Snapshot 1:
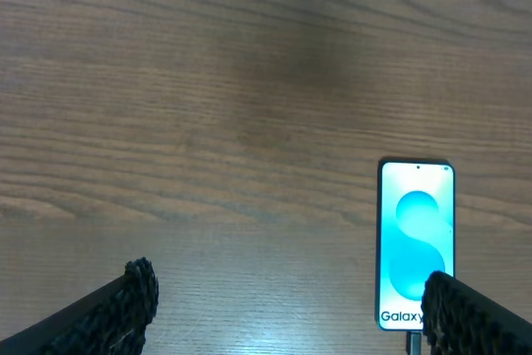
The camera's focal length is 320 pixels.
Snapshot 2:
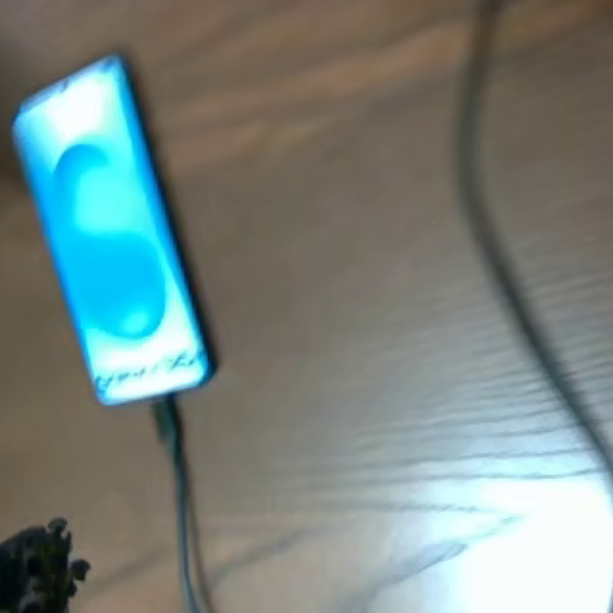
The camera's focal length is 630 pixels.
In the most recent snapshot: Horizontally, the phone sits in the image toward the left.
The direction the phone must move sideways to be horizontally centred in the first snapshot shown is left.
